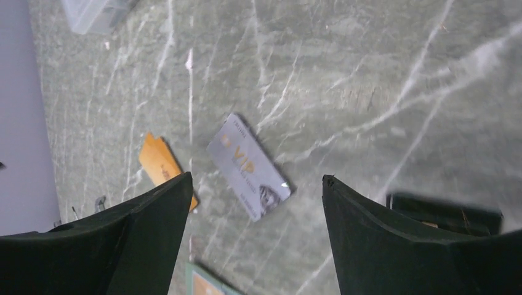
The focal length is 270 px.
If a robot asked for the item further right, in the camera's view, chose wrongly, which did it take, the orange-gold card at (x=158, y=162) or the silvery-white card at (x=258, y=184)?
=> the orange-gold card
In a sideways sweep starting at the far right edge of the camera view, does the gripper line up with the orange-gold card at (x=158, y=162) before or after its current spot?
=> after
